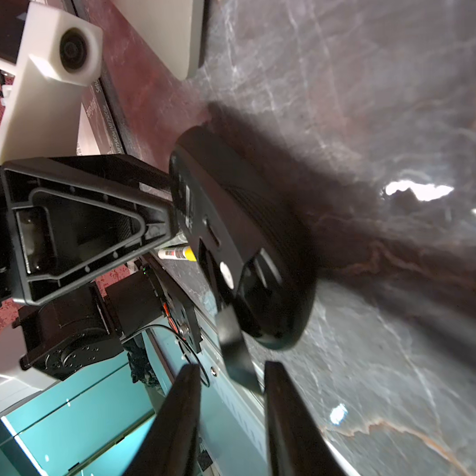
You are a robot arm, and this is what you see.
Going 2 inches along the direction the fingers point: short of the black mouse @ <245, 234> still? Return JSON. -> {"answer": false}
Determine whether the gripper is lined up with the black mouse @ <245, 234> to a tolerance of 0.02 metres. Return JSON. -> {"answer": false}
